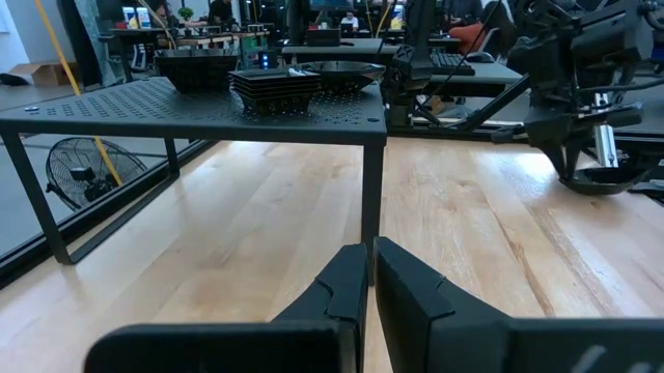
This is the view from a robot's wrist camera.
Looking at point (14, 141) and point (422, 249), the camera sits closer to point (14, 141).
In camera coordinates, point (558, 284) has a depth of 33 cm.
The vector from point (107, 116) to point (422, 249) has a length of 33 cm.
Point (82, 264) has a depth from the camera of 36 cm.
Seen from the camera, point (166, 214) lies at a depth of 45 cm.
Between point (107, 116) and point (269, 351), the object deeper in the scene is point (107, 116).
